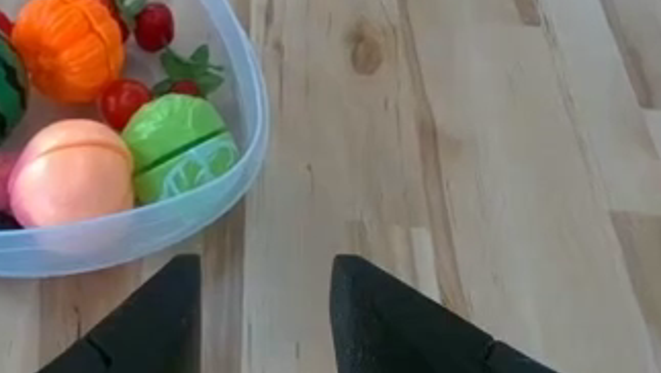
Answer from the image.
(1) How far would I have to move to get from pixel <265, 181> to pixel <191, 9> in a straight line (inches)? Format: JSON
Solution: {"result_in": 4.6}
(2) How far would I have to move to get from pixel <60, 185> to pixel <375, 9> in a straight line (inches)? Format: JSON
Solution: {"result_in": 8.8}
(3) How far would I have to move to get from pixel <637, 87> to pixel <363, 205> in a straight line (inches)? Format: JSON
Solution: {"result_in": 7.4}
(4) depth from camera for pixel <265, 181>
(Unit: inches) Format: JSON
Solution: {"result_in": 12.4}
(5) How far from the camera would you say pixel <191, 9> is (inches)? Format: JSON
Solution: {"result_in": 14.2}
